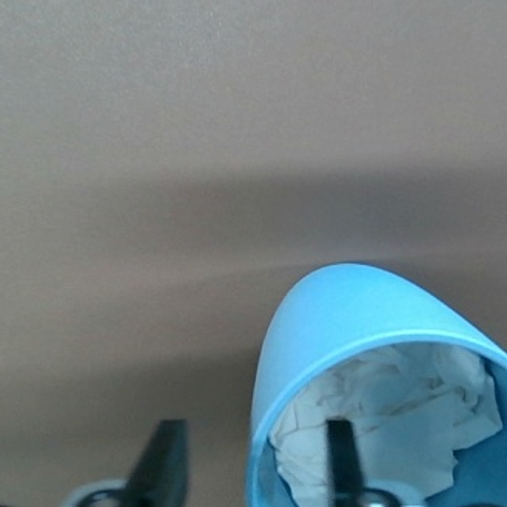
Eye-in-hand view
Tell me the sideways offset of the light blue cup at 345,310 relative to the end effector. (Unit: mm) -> Right: 26mm.
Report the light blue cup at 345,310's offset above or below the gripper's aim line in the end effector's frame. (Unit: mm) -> Up: 37mm.
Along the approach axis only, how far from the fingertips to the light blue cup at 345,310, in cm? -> 1.4cm.
